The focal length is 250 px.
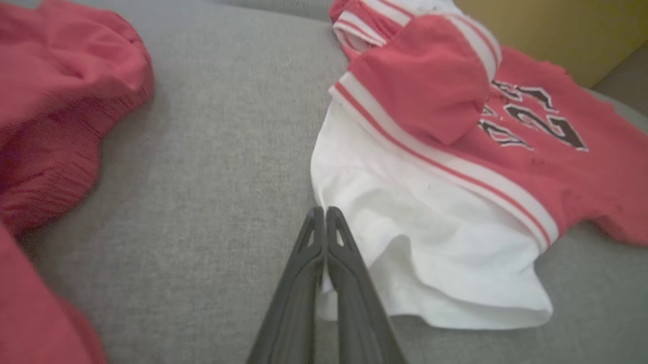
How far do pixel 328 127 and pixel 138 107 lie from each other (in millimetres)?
107

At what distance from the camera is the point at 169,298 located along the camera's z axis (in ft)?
0.300

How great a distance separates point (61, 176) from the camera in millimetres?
89

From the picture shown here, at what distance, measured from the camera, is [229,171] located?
0.125 metres

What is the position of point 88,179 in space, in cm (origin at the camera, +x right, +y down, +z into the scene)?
(-9.8, -0.6, 9.9)

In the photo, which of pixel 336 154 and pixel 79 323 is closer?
pixel 79 323

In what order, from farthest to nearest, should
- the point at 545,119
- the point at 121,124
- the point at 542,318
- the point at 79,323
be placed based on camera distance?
1. the point at 545,119
2. the point at 121,124
3. the point at 542,318
4. the point at 79,323

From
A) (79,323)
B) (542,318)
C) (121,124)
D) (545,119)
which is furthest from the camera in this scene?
(545,119)

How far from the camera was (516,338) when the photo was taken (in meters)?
0.114

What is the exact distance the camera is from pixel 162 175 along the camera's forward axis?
0.381 ft

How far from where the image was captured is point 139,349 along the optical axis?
0.082 metres

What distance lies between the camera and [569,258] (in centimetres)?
14.6

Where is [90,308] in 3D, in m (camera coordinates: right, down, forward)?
(-0.083, 0.041, 0.084)

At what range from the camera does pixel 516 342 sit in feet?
0.372

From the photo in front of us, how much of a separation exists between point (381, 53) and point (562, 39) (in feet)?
1.949

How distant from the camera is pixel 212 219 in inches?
4.34

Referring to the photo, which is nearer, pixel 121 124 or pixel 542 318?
pixel 542 318

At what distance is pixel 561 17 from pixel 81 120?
2.305 feet

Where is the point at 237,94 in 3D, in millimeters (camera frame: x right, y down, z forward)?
(-56, -63, 157)

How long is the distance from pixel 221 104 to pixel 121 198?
0.076 meters

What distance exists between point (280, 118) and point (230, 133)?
33 millimetres

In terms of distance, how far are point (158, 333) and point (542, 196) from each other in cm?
19.3

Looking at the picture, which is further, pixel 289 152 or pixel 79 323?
pixel 289 152
